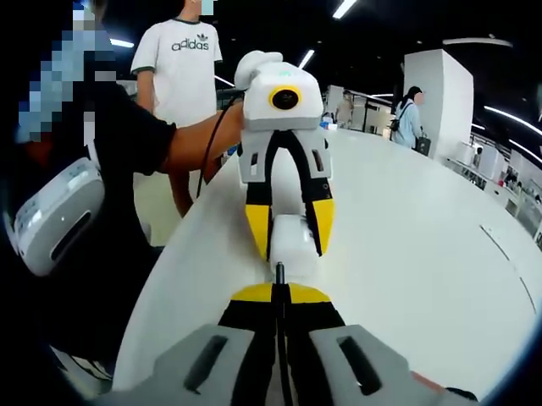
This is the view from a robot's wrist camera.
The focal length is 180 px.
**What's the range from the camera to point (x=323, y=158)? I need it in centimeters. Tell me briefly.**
Seen from the camera, point (x=323, y=158) lies at a depth of 16.8 centimeters.

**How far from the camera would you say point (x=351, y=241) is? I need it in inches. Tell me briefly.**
The camera sees point (x=351, y=241) at a depth of 7.7 inches.

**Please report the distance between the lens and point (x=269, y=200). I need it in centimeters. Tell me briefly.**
Along the camera's viewing axis, point (x=269, y=200) is 16.0 centimeters out.

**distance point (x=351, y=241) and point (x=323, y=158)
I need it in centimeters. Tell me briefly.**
Measured in 3D, the distance from point (x=351, y=241) to point (x=323, y=158) is 10.1 centimeters.

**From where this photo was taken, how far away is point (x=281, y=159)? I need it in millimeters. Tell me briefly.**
The z-distance from the camera to point (x=281, y=159) is 474 millimeters.

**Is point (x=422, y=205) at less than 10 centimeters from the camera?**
No.

